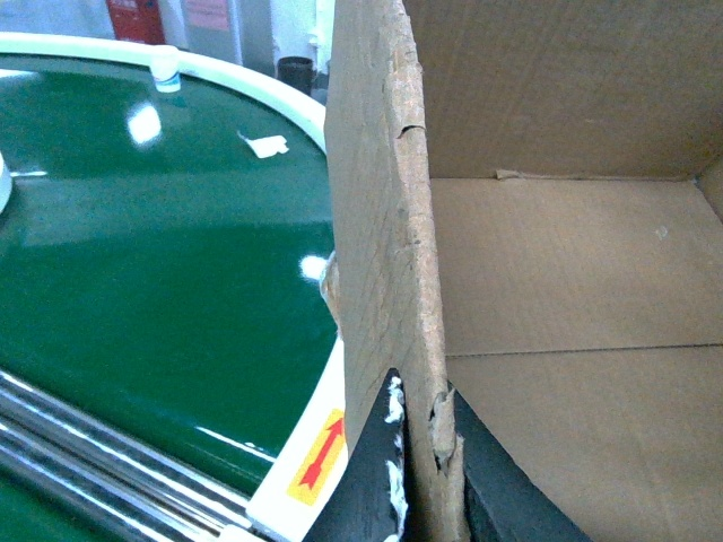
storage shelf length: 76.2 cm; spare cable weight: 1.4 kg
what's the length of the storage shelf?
the storage shelf is 76.2 cm long.
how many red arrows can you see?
just one
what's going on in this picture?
a close-up of an open cardboard box with the dark gripper at its near edge, next to a shiny green conveyor belt with metal rails.
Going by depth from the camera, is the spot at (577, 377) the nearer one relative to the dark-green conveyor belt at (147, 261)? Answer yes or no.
Yes
